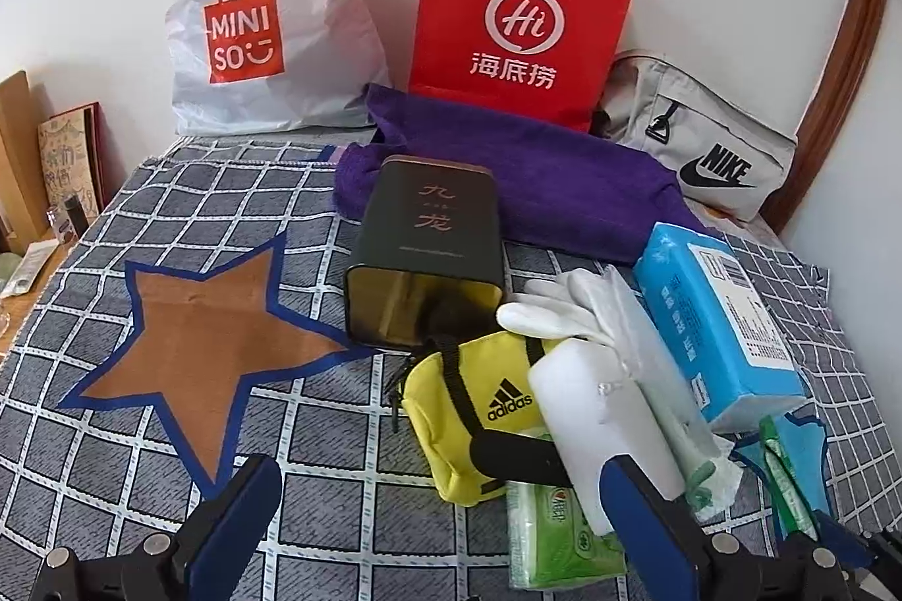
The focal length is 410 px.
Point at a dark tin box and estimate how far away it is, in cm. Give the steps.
Location: (423, 272)
Edge pixels: (355, 246), (502, 263)
Size in pixels = √((502 − 355)² + (263 − 246)²) = 148 px
Actual size ≈ 7.4 cm
Distance from the camera = focal length × actual size ÷ size in pixels = 410 × 7.4 ÷ 148 = 20.5 cm
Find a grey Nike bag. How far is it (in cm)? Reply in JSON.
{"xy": [728, 159], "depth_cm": 40.5}
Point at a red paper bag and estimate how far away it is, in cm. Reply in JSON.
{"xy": [522, 10], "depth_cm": 31.4}
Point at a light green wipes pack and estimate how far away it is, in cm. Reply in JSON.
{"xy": [555, 551], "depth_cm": 14.6}
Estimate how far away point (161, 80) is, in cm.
41.6
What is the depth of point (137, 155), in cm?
51.0
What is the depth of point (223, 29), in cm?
25.1
